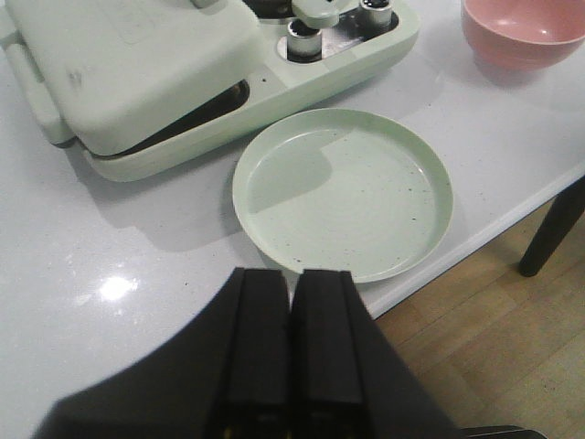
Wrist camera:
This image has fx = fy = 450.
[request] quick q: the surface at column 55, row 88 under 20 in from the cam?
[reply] yes
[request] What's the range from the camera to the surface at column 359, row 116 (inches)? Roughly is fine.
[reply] 17 in
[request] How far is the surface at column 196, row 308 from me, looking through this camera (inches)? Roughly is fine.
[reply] 13 in
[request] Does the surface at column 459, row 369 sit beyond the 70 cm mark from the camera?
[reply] yes
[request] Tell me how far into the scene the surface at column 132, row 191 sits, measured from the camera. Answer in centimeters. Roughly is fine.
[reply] 40 cm
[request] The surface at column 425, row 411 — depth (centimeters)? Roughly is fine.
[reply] 7 cm
